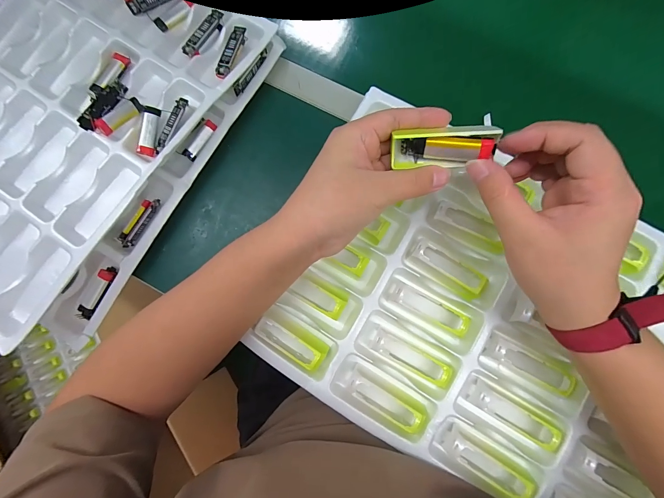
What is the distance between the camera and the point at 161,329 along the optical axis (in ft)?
0.86

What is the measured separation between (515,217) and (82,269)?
456 mm

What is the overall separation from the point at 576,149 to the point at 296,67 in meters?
0.34

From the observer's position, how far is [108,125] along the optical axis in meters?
0.34

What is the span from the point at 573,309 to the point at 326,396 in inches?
8.64

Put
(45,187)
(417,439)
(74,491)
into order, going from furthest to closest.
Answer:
(45,187) > (417,439) > (74,491)

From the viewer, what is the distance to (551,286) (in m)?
0.20

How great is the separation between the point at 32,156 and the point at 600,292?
1.879 ft

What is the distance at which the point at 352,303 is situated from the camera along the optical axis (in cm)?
33.0

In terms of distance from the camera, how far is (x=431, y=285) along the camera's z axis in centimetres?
32.5

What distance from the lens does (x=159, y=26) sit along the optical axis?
39.3cm

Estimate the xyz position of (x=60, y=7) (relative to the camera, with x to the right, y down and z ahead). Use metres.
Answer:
(-0.343, -0.306, 0.392)

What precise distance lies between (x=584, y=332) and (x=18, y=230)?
540mm

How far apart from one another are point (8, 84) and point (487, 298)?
0.62 m

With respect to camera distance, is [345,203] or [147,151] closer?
[345,203]

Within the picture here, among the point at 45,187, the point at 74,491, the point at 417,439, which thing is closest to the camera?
the point at 74,491

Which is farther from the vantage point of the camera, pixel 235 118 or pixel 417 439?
pixel 235 118

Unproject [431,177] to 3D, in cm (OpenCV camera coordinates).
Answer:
(7.5, -5.4, 23.2)

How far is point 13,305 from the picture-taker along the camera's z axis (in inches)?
13.13

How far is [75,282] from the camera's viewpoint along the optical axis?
1.238 ft

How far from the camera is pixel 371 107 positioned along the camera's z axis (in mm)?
343

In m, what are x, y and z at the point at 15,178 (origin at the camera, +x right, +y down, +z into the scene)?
(-0.371, -0.083, 0.363)

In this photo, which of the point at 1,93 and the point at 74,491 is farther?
the point at 1,93
